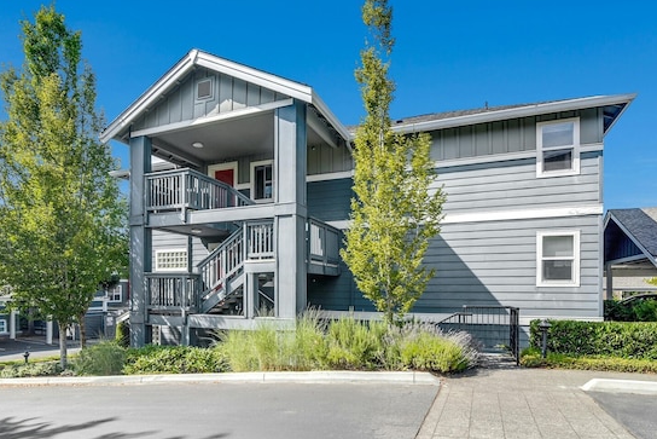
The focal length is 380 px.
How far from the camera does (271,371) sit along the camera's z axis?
761 centimetres

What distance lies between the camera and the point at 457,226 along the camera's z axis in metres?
11.2

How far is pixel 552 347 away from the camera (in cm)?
844

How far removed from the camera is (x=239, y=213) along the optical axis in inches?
407

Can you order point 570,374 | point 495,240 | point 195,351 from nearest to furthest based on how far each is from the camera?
point 570,374 < point 195,351 < point 495,240

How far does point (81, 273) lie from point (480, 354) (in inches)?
428

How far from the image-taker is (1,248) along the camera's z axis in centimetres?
983

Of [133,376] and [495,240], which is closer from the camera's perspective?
[133,376]

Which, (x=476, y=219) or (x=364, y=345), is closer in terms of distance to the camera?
(x=364, y=345)

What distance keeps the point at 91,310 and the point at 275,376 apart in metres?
25.8

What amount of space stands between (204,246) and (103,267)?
3.91 m

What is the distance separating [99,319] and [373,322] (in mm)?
26142

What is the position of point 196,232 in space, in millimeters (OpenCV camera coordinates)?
(-4435, 459, 12747)

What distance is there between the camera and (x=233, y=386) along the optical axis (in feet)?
23.3

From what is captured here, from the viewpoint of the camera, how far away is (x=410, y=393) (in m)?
5.99

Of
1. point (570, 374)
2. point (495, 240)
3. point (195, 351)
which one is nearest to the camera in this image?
point (570, 374)

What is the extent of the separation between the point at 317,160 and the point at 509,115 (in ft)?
19.7

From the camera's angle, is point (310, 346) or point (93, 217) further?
point (93, 217)

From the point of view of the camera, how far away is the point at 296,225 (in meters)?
9.62

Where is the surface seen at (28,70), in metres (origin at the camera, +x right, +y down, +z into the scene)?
(-8.84, -4.36, 11.45)

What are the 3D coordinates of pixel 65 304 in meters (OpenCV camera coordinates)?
(-7.35, 2.38, 10.59)

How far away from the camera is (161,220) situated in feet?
36.0

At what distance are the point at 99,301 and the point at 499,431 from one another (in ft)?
98.3
